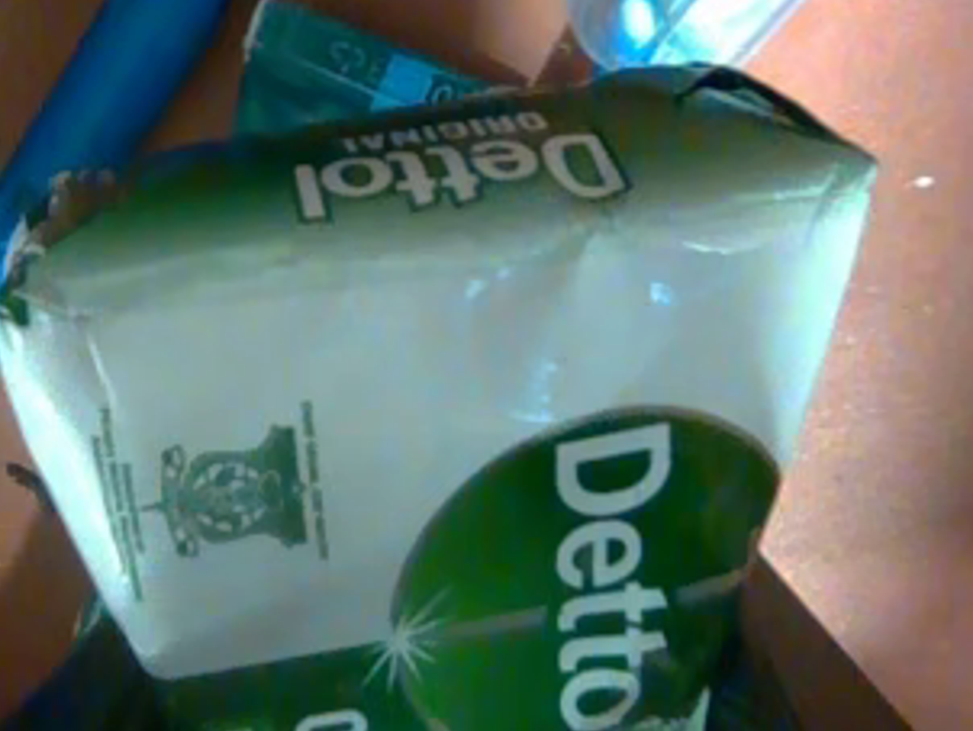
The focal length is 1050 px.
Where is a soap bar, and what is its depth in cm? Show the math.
Location: (417, 342)
Edge pixels: (24, 431), (797, 431)
Size in the image = 797 - 24 = 773 px
Real size ~ 4.6 cm
Distance from the camera = focal length * real size / size in the image = 1050 * 4.6 / 773 = 6.2 cm
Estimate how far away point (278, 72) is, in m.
0.119
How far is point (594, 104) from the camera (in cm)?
6.6
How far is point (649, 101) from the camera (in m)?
0.066
